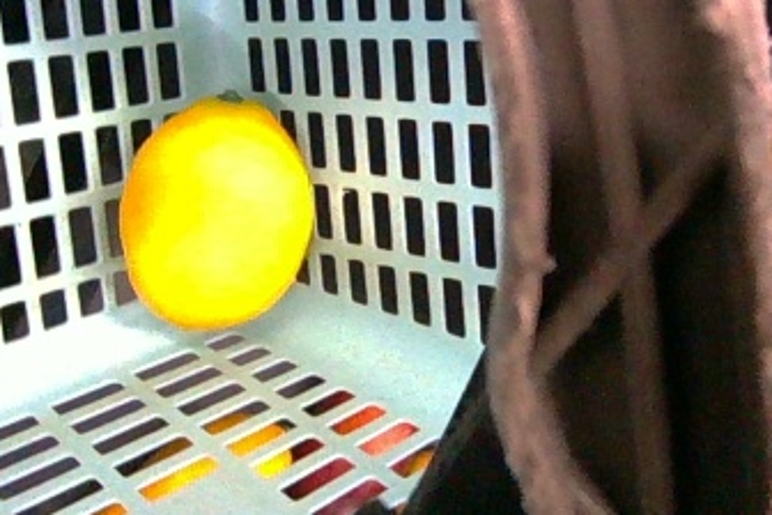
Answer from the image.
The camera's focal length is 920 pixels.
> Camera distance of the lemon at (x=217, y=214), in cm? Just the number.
29.9
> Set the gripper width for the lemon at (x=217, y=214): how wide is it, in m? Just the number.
0.063
